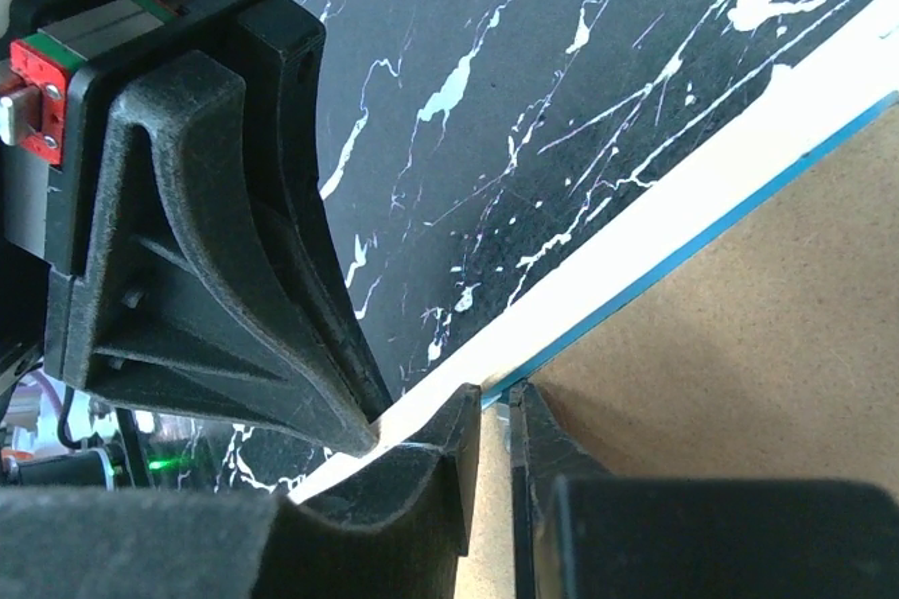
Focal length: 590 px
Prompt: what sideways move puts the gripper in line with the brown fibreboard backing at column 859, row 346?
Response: 2.6 inches right

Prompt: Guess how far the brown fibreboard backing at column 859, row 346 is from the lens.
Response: ~4.0 inches

